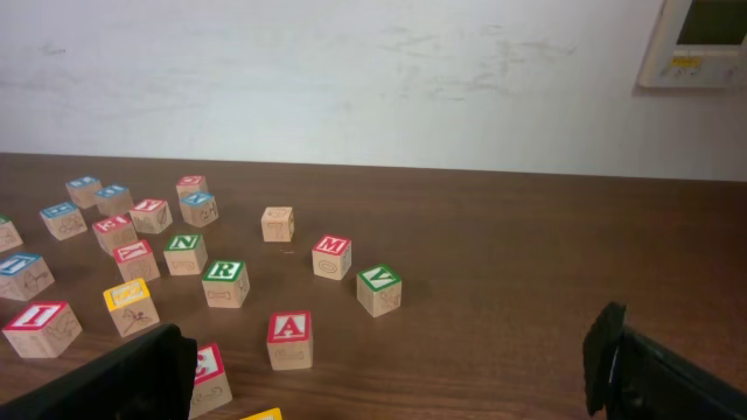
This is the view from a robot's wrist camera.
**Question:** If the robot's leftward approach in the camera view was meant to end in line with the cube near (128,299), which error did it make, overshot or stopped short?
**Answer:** stopped short

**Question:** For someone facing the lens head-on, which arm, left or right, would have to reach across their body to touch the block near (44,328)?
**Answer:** left

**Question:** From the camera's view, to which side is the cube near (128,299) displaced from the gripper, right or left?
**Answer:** left

